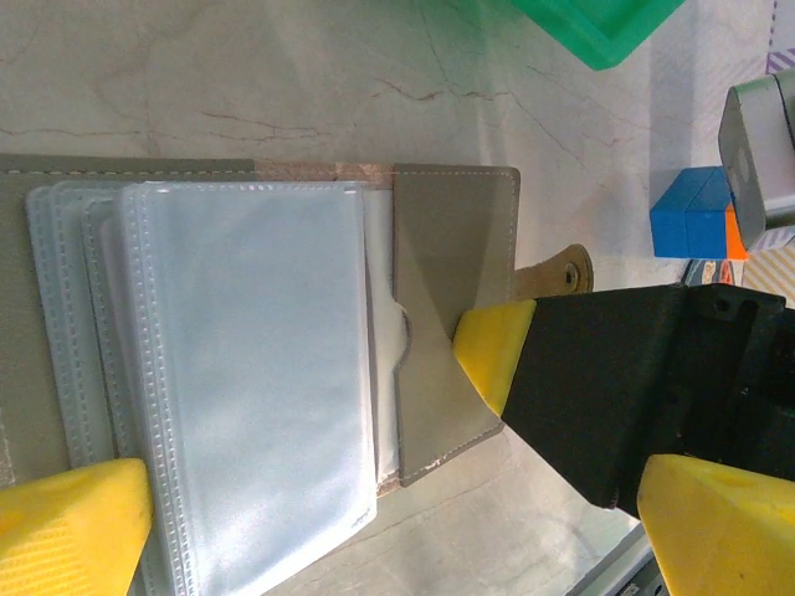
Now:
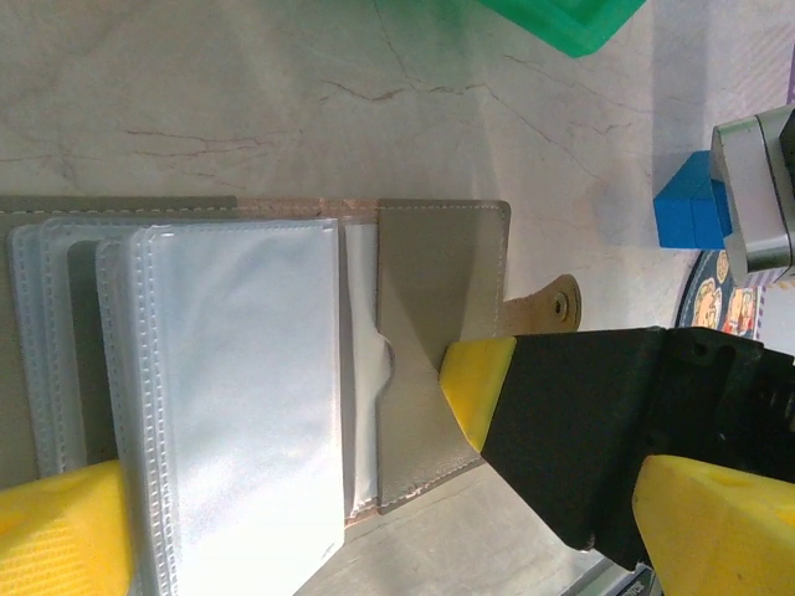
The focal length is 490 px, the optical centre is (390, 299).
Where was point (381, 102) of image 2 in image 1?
[424, 102]
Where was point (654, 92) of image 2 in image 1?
[651, 110]
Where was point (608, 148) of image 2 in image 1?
[612, 160]
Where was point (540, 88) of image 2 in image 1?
[557, 100]
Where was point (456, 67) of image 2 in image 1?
[487, 75]
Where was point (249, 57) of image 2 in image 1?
[313, 51]
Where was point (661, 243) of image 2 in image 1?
[655, 253]
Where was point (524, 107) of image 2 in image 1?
[544, 116]
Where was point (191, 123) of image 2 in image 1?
[261, 109]
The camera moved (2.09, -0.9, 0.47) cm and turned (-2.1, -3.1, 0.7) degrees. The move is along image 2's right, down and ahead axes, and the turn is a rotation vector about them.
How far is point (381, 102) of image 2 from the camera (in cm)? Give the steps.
In image 1: (424, 102)
Lens distortion: small
Without the rotation = (424, 102) rotated by (2.1, 3.1, -0.7) degrees = (449, 79)
Disparity in x = 449 - 381 = 68 px
Pixels from centre = 449 - 390 = 59 px
Depth = (focal length * move right - pixels from centre * move ahead) / disparity = (490 * 2.09 - 59 * 0.47) / 68 = (1024.1 - 27.73) / 68 = 996.37 / 68 = 14.7 cm
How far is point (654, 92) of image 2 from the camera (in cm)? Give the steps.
In image 1: (651, 110)
Lens distortion: small
Without the rotation = (651, 110) rotated by (2.1, 3.1, -0.7) degrees = (688, 79)
Disparity in x = 688 - 654 = 34 px
Pixels from centre = 688 - 390 = 298 px
Depth = (focal length * move right - pixels from centre * move ahead) / disparity = (490 * 2.09 - 298 * 0.47) / 34 = (1024.1 - 140.06) / 34 = 884.04 / 34 = 26.0 cm
